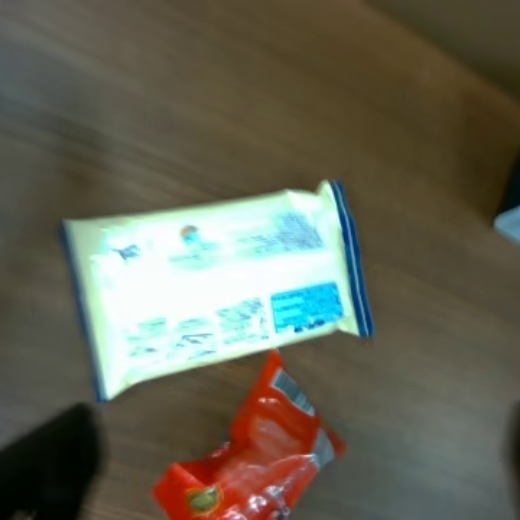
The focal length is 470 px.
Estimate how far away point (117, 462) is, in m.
0.361
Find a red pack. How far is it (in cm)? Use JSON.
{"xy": [241, 484], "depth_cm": 33.4}
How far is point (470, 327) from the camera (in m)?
0.473
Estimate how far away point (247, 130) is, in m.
0.413
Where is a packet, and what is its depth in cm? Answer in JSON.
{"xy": [220, 280], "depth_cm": 37.0}
